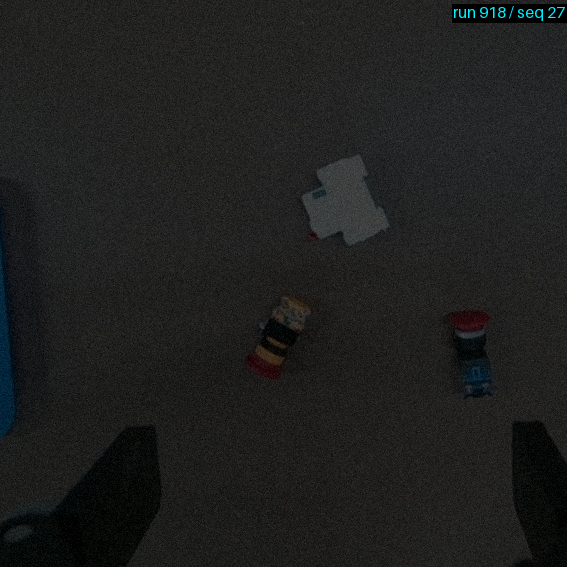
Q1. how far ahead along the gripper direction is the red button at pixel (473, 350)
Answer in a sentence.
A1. Projected onto the approach axis, the distance from the fingertips to the red button at pixel (473, 350) comes to 39 cm.

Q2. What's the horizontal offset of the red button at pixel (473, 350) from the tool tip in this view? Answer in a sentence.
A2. The lateral move that lines the hand up with the red button at pixel (473, 350) is 11 cm right.

